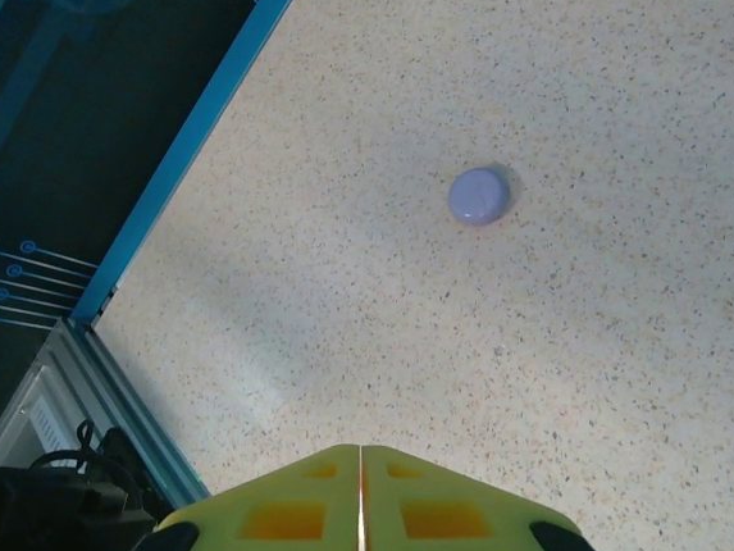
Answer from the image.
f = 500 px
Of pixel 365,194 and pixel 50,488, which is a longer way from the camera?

pixel 365,194

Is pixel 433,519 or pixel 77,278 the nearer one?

pixel 433,519

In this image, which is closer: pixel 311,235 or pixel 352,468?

pixel 352,468

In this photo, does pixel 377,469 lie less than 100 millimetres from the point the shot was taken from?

yes

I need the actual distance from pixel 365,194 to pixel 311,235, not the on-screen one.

70 millimetres

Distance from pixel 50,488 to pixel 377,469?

120 millimetres

